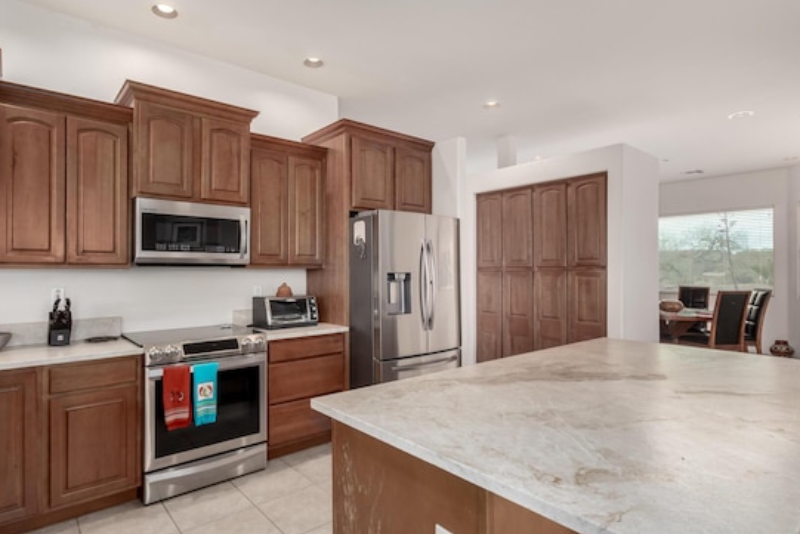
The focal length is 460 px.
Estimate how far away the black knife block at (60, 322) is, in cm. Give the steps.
Opposite edges: (59, 297), (59, 346)
True size ≈ 28.5 cm
Size in pixels = 346 − 297 = 49 px
Distance from the camera = focal length × true size / size in pixels = 460 × 28.5 / 49 = 267.6 cm
